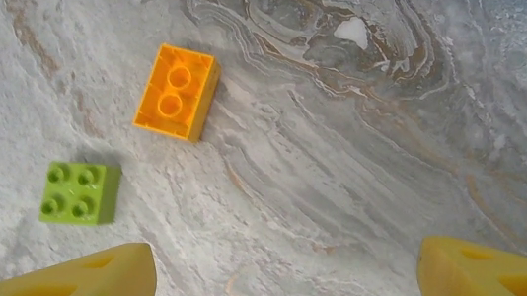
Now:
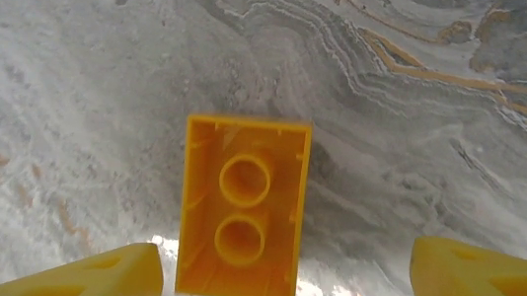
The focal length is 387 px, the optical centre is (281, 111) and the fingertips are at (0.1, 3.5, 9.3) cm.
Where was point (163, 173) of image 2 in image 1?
[140, 86]
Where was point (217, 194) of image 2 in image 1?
[165, 82]
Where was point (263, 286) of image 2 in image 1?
[175, 128]
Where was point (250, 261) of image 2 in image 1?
[172, 116]
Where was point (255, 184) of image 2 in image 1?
[183, 79]
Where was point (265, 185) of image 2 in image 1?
[188, 80]
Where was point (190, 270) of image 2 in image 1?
[142, 117]
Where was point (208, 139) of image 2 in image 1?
[167, 56]
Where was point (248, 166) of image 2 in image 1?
[182, 71]
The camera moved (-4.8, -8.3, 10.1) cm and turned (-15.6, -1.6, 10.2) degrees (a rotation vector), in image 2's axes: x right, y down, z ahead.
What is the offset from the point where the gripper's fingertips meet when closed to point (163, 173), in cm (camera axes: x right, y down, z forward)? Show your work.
In image 1: (140, 86)
Lens distortion: small
Corrected for the turn = (140, 86) rotated by (15.6, 1.6, -10.2) degrees = (134, 3)
Parallax in y = 3 - 173 = -170 px
Pixels from centre = 3 - 111 = -108 px
Depth = (focal length · move down - pixels from centre · move ahead) / parallax = (387 · (-8.3) - (-108) · 10.1) / (-170) = (-3212.1 - (-1090.8)) / (-170) = -2121.3 / (-170) = 12.5 cm
Right of the camera = (x - centre x) · depth / focal length = (163 - 281) · 12.5 / 387 = -3.8 cm
Down from the camera = (y - centre y) · depth / focal length = (173 - 111) · 12.5 / 387 = 2.0 cm
Offset = (right, down, depth) - fingertips = (-3.8, 2.0, 12.5) - (0.1, 3.5, 9.3) = (-3.9, -1.5, 3.2) cm
Would the fingertips close on that exact spot? no
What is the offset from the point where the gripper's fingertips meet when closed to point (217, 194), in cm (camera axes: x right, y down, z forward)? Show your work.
In image 1: (165, 82)
Lens distortion: small
Corrected for the turn = (165, 82) rotated by (15.6, 1.6, -10.2) degrees = (158, -6)
Parallax in y = -6 - 194 = -200 px
Pixels from centre = -6 - 111 = -117 px
Depth = (focal length · move down - pixels from centre · move ahead) / parallax = (387 · (-8.3) - (-117) · 10.1) / (-200) = (-3212.1 - (-1181.7)) / (-200) = -2030.4 / (-200) = 10.2 cm
Right of the camera = (x - centre x) · depth / focal length = (217 - 281) · 10.2 / 387 = -1.7 cm
Down from the camera = (y - centre y) · depth / focal length = (194 - 111) · 10.2 / 387 = 2.2 cm
Offset = (right, down, depth) - fingertips = (-1.7, 2.2, 10.2) - (0.1, 3.5, 9.3) = (-1.8, -1.3, 0.9) cm
Would the fingertips close on that exact spot? maybe
